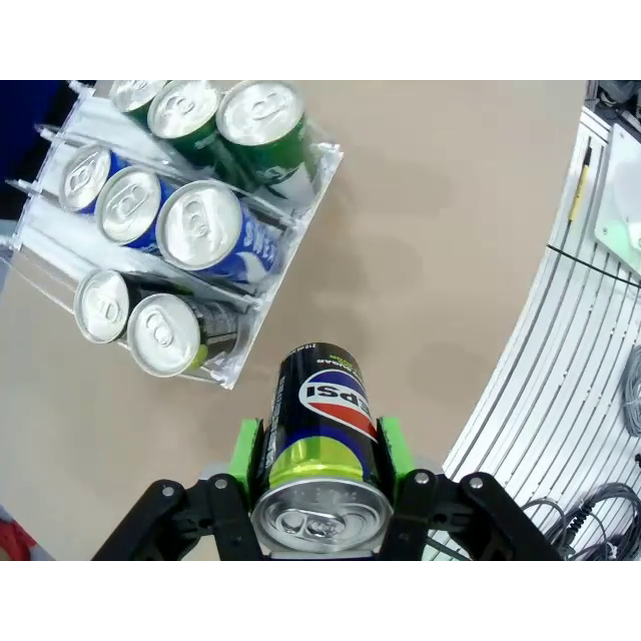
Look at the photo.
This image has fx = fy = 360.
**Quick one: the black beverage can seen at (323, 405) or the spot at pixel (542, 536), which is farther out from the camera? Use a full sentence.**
Comparing how far the spot at pixel (542, 536) and the black beverage can seen at (323, 405) are from the camera, the farther is the black beverage can seen at (323, 405).

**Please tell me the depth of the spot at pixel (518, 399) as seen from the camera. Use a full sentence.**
The depth of the spot at pixel (518, 399) is 44.7 cm.

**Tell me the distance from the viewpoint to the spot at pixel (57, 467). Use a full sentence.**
The depth of the spot at pixel (57, 467) is 36.1 cm.

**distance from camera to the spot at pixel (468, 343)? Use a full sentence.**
In this image, the depth of the spot at pixel (468, 343) is roughly 32.1 cm.

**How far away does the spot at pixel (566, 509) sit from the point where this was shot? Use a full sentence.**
The distance from the camera to the spot at pixel (566, 509) is 44.1 cm.

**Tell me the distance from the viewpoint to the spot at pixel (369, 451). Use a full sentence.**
The camera sees the spot at pixel (369, 451) at a depth of 11.9 cm.

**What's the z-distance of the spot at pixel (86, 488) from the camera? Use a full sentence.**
The spot at pixel (86, 488) is at a depth of 35.8 cm.

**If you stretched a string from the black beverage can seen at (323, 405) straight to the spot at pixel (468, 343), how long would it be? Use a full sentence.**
The segment joining the black beverage can seen at (323, 405) and the spot at pixel (468, 343) has a length of 23.0 cm.

